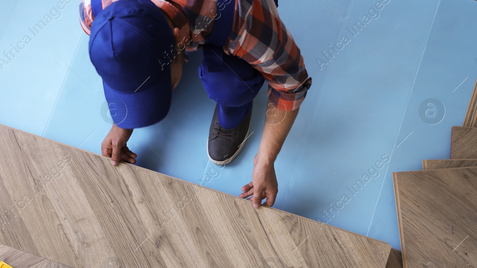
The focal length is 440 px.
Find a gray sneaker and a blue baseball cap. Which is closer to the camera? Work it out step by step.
Gray sneaker: at (226, 139), depth ≈ 142.7 cm
Blue baseball cap: at (133, 61), depth ≈ 81.1 cm
Compare the depths: 81.1 < 142.7
Closer to the camera: blue baseball cap
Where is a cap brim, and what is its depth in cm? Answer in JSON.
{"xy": [140, 104], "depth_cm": 96.2}
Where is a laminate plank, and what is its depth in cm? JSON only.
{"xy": [161, 234], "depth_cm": 124.4}
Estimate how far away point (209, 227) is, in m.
1.241
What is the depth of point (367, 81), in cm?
149.0
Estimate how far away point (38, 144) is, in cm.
130.0
